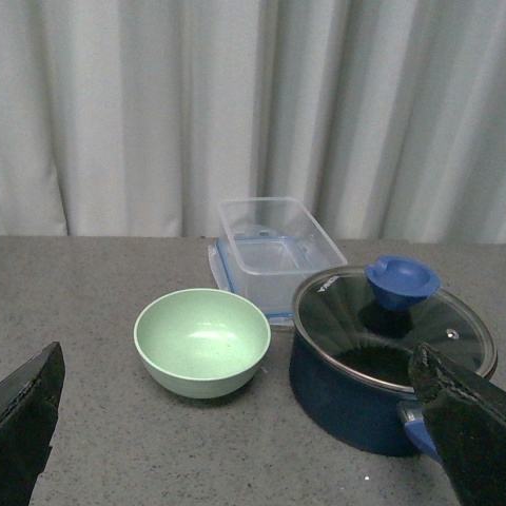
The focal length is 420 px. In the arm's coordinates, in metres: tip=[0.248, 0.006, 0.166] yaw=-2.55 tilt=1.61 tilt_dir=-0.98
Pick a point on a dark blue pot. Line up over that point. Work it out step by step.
Dark blue pot: pixel (353, 396)
Going straight down, the gripper lands: below the picture
Error right in the picture ≈ 0.117 m
Error up in the picture ≈ 0.169 m
Picture right, in the arm's axes = (cos(yaw), sin(yaw)) = (cos(-2.55), sin(-2.55)) = (-0.830, -0.558)
Picture up, in the arm's axes = (-sin(yaw), cos(yaw)) = (0.558, -0.830)
Move = error right × picture right + error up × picture up = 0.117 × (-0.830, -0.558) + 0.169 × (0.558, -0.830) = (-0.003, -0.206) m
Goal = tip + move = (0.248, 0.006) + (-0.003, -0.206) = (0.245, -0.200) m
Length of the move = √((-0.003)² + (-0.206)²) = 0.206 m
Lined up to begin with (within 0.02 m)? 0.206 ≥ 0.02, so no
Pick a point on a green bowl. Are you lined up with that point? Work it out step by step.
Green bowl: pixel (200, 342)
Going straight down, the gripper lands: below the picture
Error right in the picture ≈ -0.006 m
Error up in the picture ≈ 0.294 m
Picture right, in the arm's axes = (cos(yaw), sin(yaw)) = (cos(-2.55), sin(-2.55)) = (-0.830, -0.558)
Picture up, in the arm's axes = (-sin(yaw), cos(yaw)) = (0.558, -0.830)
Move = error right × picture right + error up × picture up = -0.006 × (-0.830, -0.558) + 0.294 × (0.558, -0.830) = (0.169, -0.241) m
Goal = tip + move = (0.248, 0.006) + (0.169, -0.241) = (0.417, -0.235) m
Length of the move = √(0.169² + (-0.241)²) = 0.294 m
Lined up (within 0.02 m)? 0.294 ≥ 0.02, so no
